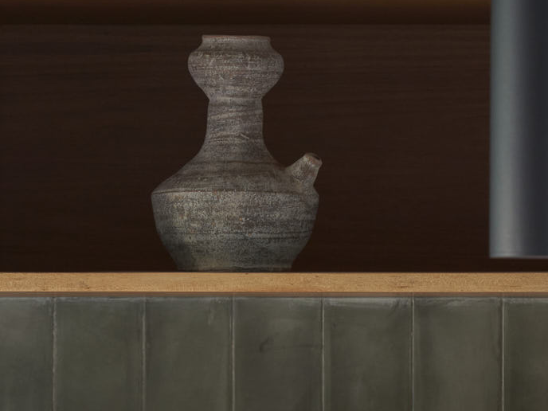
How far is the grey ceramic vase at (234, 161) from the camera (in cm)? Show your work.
Endpoints: (235, 35), (235, 271)
Physical size ≈ 26.4 cm
Size in pixels = 271 - 35 = 236 px
Focal length ≈ 1920 px
Depth = focal length · physical size / size in pixels = 1920 · 26.4 / 236 = 214.8 cm
